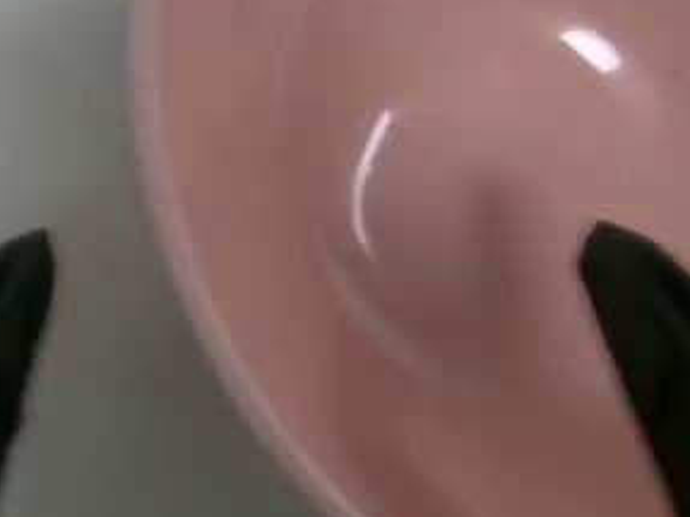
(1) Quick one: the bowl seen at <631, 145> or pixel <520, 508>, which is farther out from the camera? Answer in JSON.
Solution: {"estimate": "bowl seen at <631, 145>"}
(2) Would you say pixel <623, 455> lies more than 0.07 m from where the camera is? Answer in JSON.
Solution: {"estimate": true}
